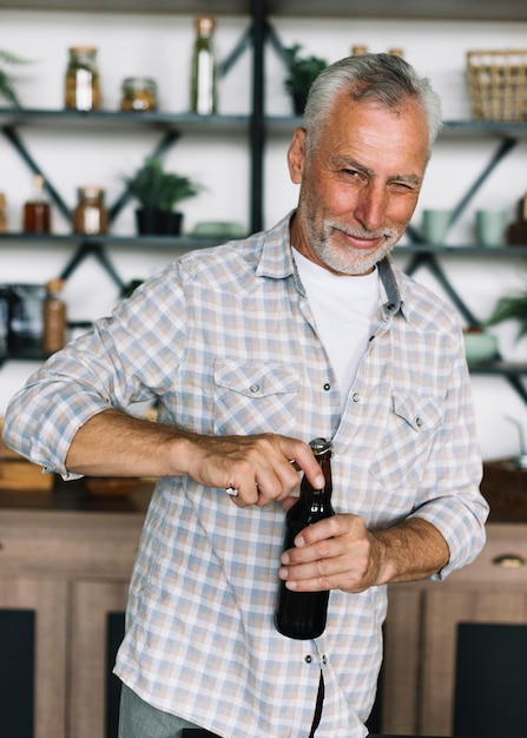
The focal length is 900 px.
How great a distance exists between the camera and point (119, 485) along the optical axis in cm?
276

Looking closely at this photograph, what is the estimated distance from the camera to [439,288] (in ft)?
10.7

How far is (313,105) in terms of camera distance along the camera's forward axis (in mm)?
1481

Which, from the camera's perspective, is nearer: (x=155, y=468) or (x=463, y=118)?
(x=155, y=468)

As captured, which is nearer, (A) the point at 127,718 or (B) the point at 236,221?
(A) the point at 127,718

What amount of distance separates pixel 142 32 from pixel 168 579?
7.64 feet

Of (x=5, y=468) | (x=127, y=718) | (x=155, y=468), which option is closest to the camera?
(x=155, y=468)

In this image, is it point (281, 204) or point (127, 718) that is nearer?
point (127, 718)

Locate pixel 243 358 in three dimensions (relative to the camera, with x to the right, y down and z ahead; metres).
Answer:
(-0.03, -0.02, 1.48)

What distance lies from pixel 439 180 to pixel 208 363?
79.4 inches

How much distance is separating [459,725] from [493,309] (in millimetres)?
1438

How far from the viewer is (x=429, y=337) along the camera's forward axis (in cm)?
161

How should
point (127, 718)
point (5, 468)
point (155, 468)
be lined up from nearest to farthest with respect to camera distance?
point (155, 468) < point (127, 718) < point (5, 468)

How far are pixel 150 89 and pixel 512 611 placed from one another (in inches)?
80.4

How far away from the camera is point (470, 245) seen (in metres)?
3.03

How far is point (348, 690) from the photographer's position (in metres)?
1.49

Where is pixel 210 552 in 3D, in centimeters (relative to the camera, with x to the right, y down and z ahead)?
(-9, 30, 145)

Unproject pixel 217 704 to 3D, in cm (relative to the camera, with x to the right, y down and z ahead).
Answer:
(-7, 53, 142)

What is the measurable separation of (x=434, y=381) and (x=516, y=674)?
57.4 inches

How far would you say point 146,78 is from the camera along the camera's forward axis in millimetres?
3021

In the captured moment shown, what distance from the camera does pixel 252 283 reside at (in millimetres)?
1528

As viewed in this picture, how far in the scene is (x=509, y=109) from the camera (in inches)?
117

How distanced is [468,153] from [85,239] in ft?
4.58
